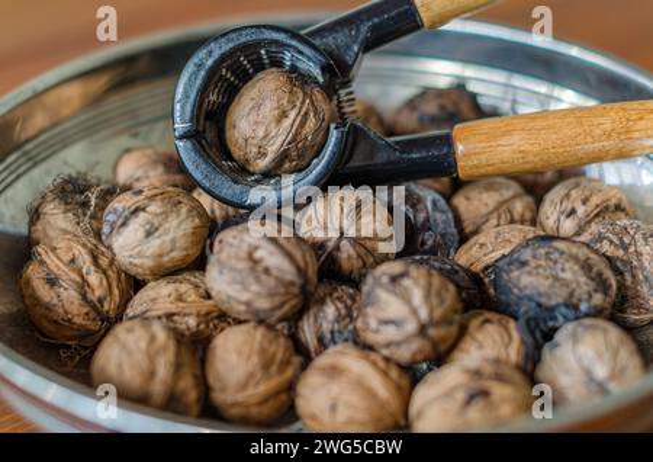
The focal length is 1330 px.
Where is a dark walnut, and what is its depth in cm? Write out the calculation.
Location: (469, 397)
Opposite edges: (409, 408), (530, 387)
Apparent size = √((530 − 409)² + (408 − 387)²) = 123 px
Real size ≈ 3.8 cm
Depth = focal length × real size ÷ apparent size = 1330 × 3.8 ÷ 123 = 41.1 cm
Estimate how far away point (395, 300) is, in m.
0.433
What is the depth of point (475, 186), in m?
0.537
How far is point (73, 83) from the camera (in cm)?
55.2
